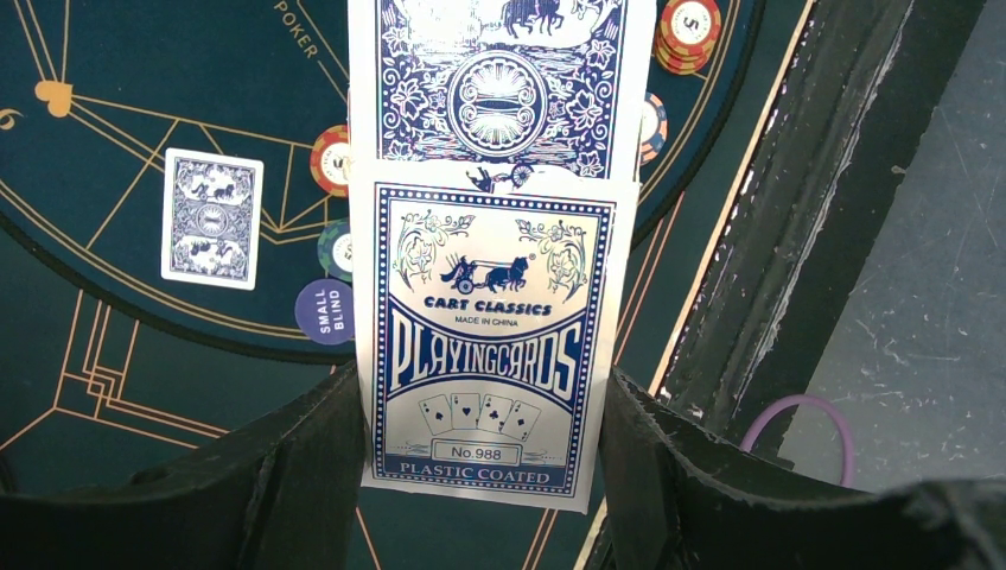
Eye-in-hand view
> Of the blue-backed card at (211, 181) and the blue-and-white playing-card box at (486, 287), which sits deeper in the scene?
the blue-backed card
